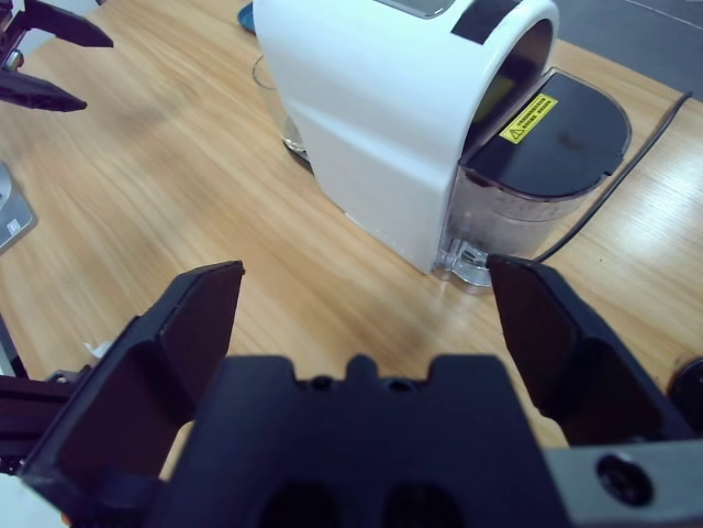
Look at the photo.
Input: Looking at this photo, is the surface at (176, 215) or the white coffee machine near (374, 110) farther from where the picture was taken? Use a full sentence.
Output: Between the surface at (176, 215) and the white coffee machine near (374, 110), the more distant from the lens is the surface at (176, 215).
